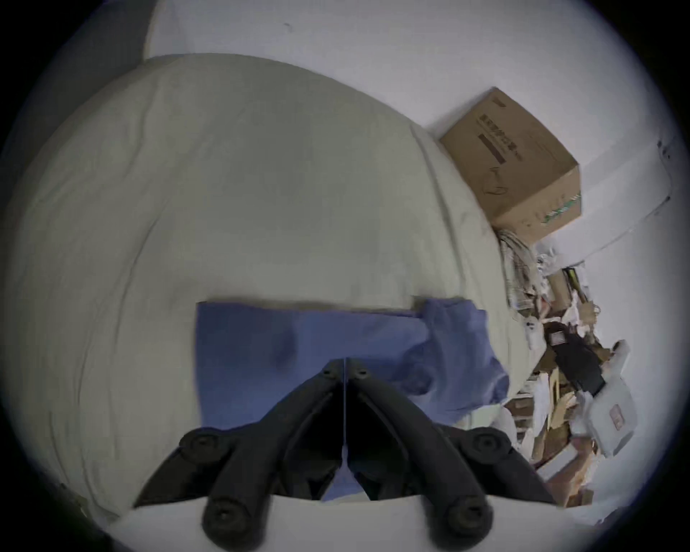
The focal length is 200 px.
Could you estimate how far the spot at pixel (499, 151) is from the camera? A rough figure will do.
Looking through the camera, the spot at pixel (499, 151) is about 0.61 meters away.
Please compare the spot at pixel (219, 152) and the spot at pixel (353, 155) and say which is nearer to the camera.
Looking at the spot at pixel (219, 152) and the spot at pixel (353, 155), the camera sits closer to the spot at pixel (219, 152).
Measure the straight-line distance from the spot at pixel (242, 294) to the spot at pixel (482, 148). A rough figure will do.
From the spot at pixel (242, 294) to the spot at pixel (482, 148) it is 1.08 meters.
